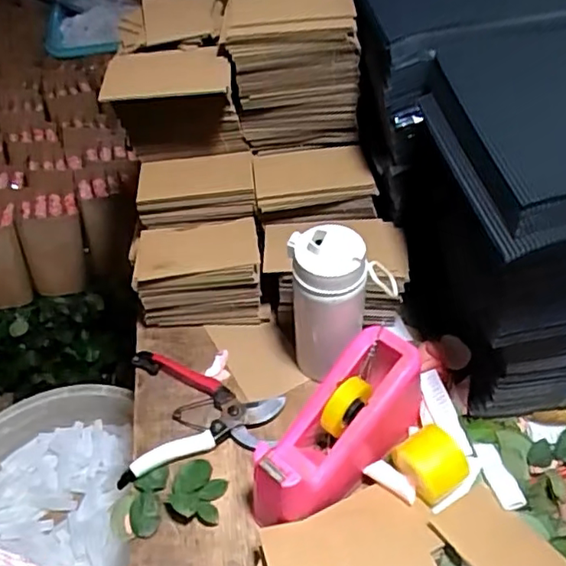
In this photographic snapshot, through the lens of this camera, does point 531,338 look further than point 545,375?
No

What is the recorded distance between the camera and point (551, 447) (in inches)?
23.85

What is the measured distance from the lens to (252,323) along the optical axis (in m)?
0.738

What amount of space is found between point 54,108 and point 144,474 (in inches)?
61.94

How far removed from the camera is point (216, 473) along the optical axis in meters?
0.619

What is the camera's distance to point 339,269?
55.3 cm

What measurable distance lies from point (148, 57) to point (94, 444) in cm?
80.9

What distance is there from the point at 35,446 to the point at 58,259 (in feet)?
1.783

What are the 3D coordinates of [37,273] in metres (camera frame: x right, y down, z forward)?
(-0.680, -0.027, 1.625)

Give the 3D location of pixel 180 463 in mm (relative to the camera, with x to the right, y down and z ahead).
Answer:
(-108, 188, 623)

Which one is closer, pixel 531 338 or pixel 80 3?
pixel 531 338

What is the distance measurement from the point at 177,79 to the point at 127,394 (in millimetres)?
689

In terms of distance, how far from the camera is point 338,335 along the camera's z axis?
2.369 ft

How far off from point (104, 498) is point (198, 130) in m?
0.728

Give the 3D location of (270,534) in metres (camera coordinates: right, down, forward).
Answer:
(-0.011, 0.219, 0.523)

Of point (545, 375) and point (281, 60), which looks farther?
point (281, 60)

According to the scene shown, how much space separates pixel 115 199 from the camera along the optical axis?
1389 mm

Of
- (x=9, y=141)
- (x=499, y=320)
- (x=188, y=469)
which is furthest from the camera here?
(x=9, y=141)

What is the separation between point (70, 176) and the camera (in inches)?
58.17

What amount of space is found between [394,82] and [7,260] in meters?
1.135

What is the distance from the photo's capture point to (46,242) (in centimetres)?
150.1

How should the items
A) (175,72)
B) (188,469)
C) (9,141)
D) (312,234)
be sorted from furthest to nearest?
(9,141)
(175,72)
(188,469)
(312,234)

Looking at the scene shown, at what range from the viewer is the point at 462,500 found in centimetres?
56.6
